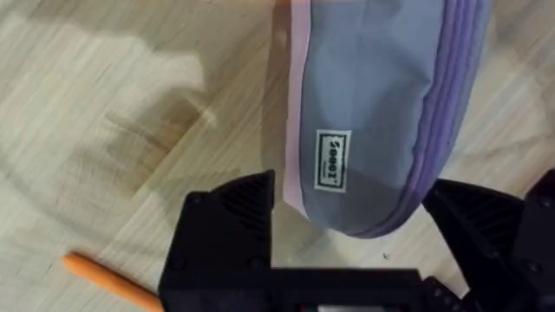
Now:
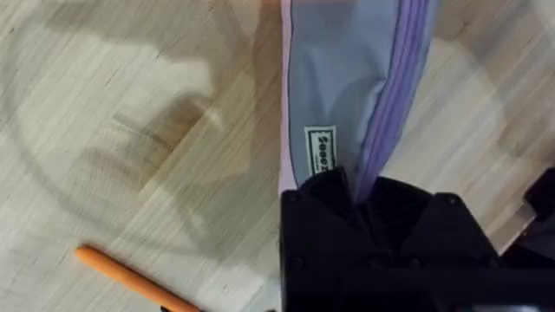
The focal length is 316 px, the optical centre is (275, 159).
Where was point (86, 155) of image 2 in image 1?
[75, 157]
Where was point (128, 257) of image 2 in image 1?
[120, 265]
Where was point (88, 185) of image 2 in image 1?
[78, 189]
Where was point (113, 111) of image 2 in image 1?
[104, 110]
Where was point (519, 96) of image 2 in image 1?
[528, 98]
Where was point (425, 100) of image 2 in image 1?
hidden
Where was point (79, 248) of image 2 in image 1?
[67, 256]
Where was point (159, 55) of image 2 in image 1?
[155, 49]
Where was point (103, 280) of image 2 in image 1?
[93, 289]
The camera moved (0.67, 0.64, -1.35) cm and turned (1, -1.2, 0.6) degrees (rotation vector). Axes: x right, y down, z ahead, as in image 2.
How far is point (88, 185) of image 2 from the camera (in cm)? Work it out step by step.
In image 1: (78, 189)
Lens distortion: small
Without the rotation = (78, 189) rotated by (-1, 1.2, -0.6) degrees = (87, 196)
Disparity in y = 196 - 185 = 11 px
Pixels from centre = 196 - 159 = 37 px
Depth = (focal length · move down - pixels from centre · move ahead) / disparity = (316 · 0.64 - 37 · (-1.35)) / 11 = (202.24 - (-49.95)) / 11 = 252.19 / 11 = 22.9 cm
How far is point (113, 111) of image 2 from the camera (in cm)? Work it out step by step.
In image 1: (104, 110)
Lens distortion: small
Without the rotation = (104, 110) rotated by (-1, 1.2, -0.6) degrees = (112, 118)
Disparity in y = 118 - 111 = 7 px, too small to triangulate
Estimated depth ≈ 21.8 cm
